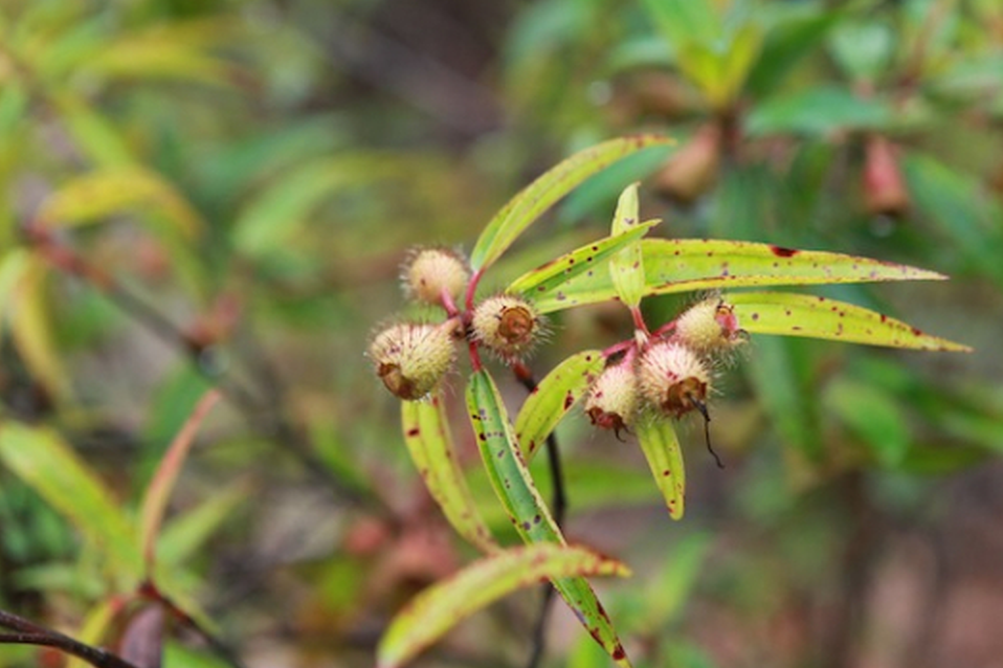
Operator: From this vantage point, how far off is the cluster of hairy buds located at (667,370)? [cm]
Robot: 24.1
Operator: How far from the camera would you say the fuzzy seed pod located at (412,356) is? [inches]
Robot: 9.5
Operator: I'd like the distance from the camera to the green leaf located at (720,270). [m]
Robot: 0.244
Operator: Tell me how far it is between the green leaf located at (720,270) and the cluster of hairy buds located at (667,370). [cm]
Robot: 1.5
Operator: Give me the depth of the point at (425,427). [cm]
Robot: 26.2
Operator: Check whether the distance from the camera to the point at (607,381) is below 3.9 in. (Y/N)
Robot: N.
